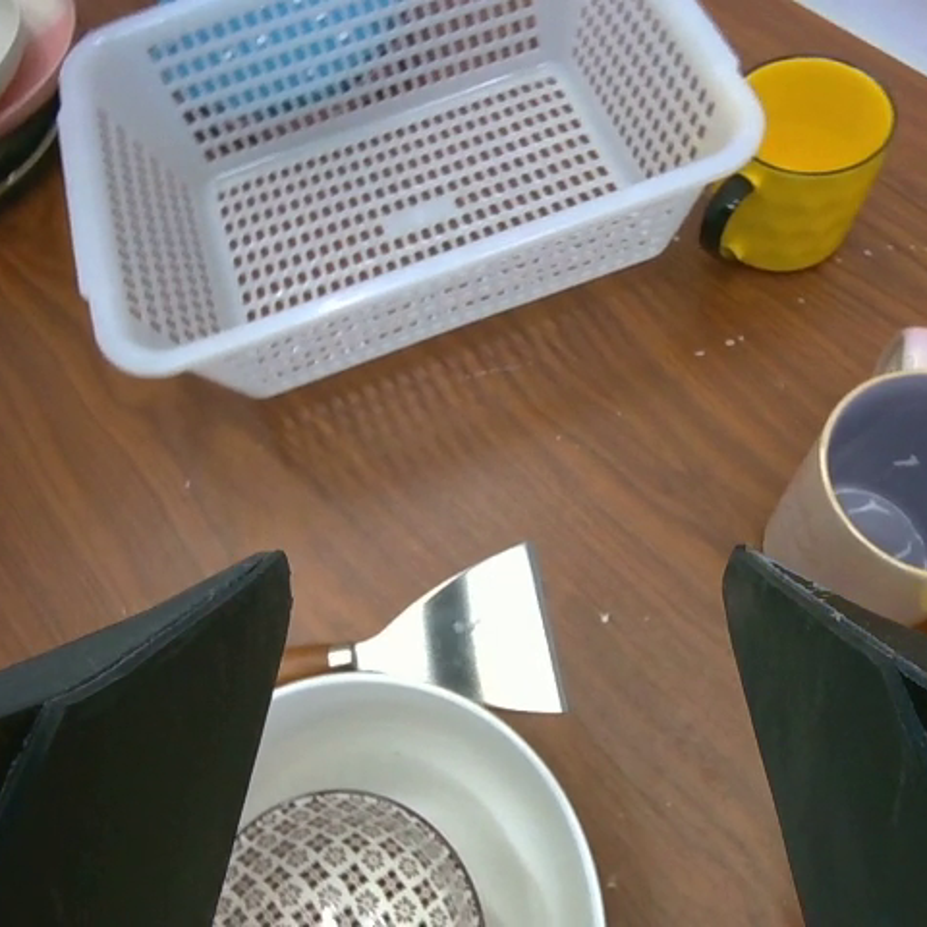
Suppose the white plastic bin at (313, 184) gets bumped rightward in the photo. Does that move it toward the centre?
yes

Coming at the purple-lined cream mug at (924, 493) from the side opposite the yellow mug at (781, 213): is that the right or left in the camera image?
right

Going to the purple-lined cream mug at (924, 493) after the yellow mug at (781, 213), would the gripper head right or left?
right

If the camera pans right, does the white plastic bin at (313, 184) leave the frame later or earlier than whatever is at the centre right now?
earlier

